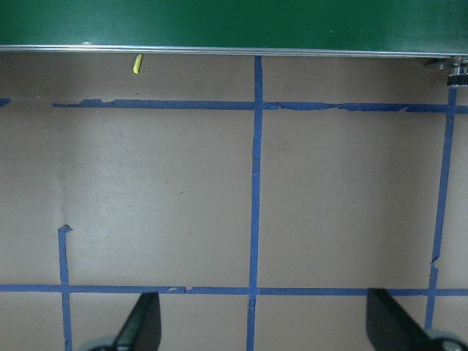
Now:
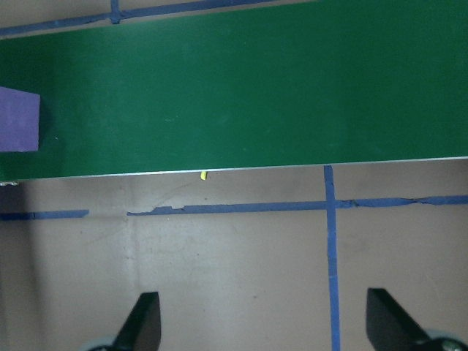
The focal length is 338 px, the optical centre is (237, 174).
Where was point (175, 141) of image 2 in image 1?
[105, 13]
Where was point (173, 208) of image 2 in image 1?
[103, 101]
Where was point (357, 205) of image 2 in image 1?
[282, 107]
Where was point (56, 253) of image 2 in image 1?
out of view
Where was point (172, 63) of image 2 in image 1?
out of view
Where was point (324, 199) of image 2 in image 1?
[252, 100]
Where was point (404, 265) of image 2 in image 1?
[320, 165]
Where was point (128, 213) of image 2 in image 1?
[54, 104]
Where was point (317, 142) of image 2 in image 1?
[246, 26]
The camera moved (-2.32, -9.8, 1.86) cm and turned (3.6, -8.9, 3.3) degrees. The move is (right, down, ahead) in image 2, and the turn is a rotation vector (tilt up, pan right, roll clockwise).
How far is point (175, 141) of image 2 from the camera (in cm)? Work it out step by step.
In image 1: (105, 13)
Lens distortion: small
With the camera's turn undone = (105, 13) rotated by (-3.6, 8.9, -3.3) degrees = (157, 51)
Parallax in y = 51 - 141 = -90 px
Pixels from centre = 51 - 174 = -123 px
Depth = (focal length · move down - pixels from centre · move ahead) / parallax = (338 · (-9.8) - (-123) · 1.86) / (-90) = (-3312.4 - (-228.78)) / (-90) = -3083.62 / (-90) = 34.3 cm
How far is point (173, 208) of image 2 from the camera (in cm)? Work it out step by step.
In image 1: (103, 101)
Lens distortion: small
With the camera's turn undone = (103, 101) rotated by (-3.6, 8.9, -3.3) degrees = (159, 132)
Parallax in y = 132 - 208 = -76 px
Pixels from centre = 132 - 174 = -42 px
Depth = (focal length · move down - pixels from centre · move ahead) / parallax = (338 · (-9.8) - (-42) · 1.86) / (-76) = (-3312.4 - (-78.12)) / (-76) = -3234.28 / (-76) = 42.6 cm
